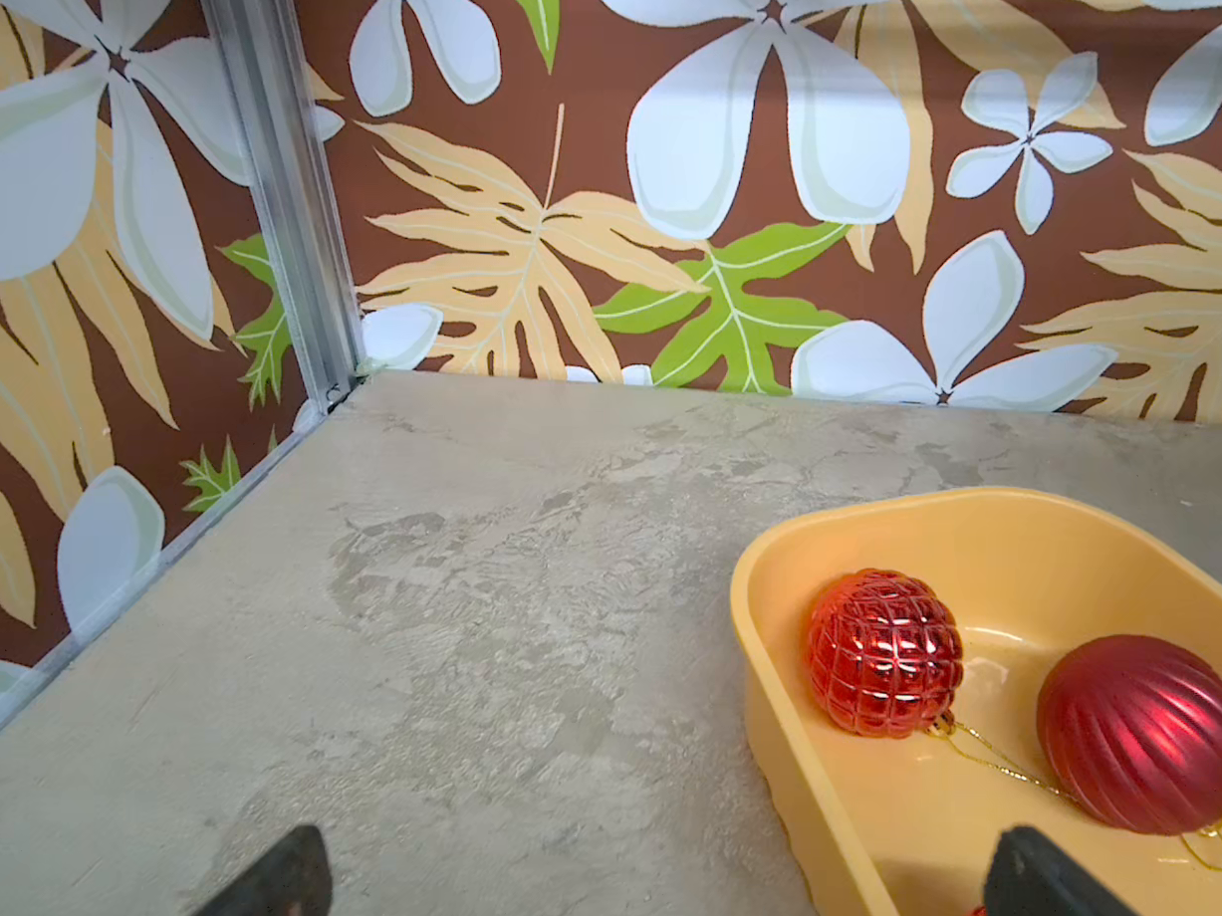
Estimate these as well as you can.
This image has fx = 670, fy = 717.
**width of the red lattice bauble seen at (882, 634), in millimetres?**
53 mm.

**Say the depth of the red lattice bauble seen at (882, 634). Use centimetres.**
23.3 cm.

